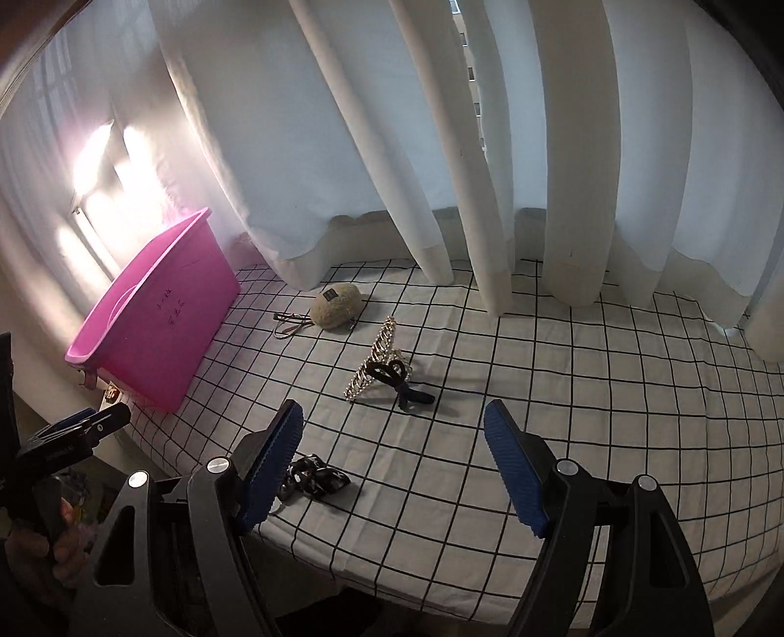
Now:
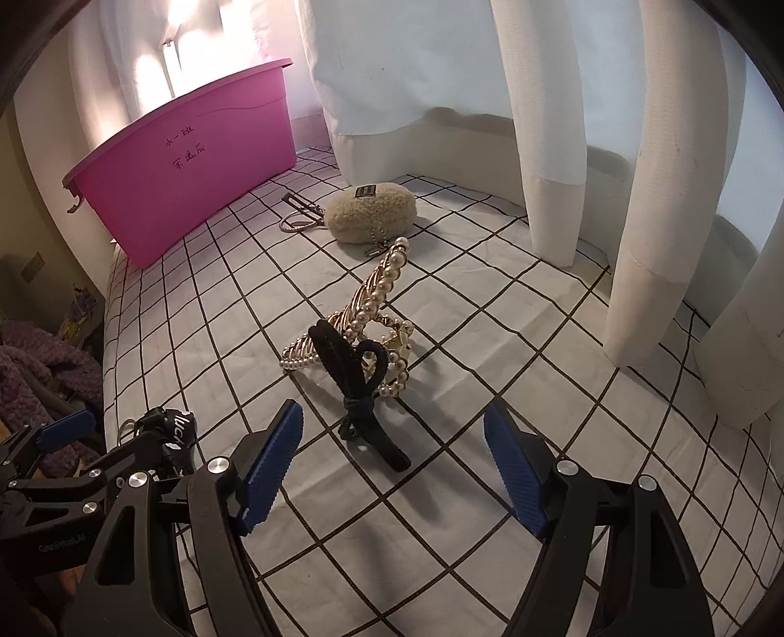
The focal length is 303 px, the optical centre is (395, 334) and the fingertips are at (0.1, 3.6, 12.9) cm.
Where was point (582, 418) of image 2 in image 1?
[493, 346]
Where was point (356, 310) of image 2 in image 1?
[382, 350]
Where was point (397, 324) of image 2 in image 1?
[394, 351]
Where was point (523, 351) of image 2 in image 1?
[451, 334]
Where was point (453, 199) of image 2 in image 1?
[371, 273]
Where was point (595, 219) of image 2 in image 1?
[455, 246]
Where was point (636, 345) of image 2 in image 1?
[501, 302]
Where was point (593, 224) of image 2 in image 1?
[453, 248]
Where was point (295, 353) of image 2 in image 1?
[352, 390]
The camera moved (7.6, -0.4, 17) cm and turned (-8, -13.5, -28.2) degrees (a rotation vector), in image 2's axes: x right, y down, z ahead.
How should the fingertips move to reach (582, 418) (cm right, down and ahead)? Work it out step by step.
Same point in image 1: (493, 346)
Lens distortion: too large to triangulate
Estimated depth: about 13.6 cm
Right of the camera: about 10.1 cm
Down from the camera: about 4.5 cm
Offset = (right, down, depth) - fingertips = (10.1, 4.5, 13.6) - (0.1, 3.6, 12.9) = (10.0, 0.9, 0.7) cm
Would closing now pinch that exact spot? no
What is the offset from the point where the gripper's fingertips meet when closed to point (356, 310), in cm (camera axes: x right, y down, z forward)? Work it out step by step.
Same point in image 1: (382, 350)
Lens distortion: small
With the camera's turn undone = (382, 350) rotated by (8, 13.5, 28.2) degrees = (456, 318)
Shift in x = 456 - 356 = 100 px
Pixels from centre = 456 - 395 = 61 px
Depth = (focal length * move right - pixels from centre * move ahead) / shift = (303 * 7.6 - 61 * 17) / 100 = (2302.8 - 1037) / 100 = 1265.8 / 100 = 12.7 cm
Right of the camera = (x - centre x) * depth / focal length = (356 - 395) * 12.7 / 303 = -1.6 cm
Down from the camera = (y - centre y) * depth / focal length = (310 - 334) * 12.7 / 303 = -1.0 cm
Offset = (right, down, depth) - fingertips = (-1.6, -1.0, 12.7) - (0.1, 3.6, 12.9) = (-1.7, -4.6, -0.2) cm
Would closing now pinch that exact spot? no
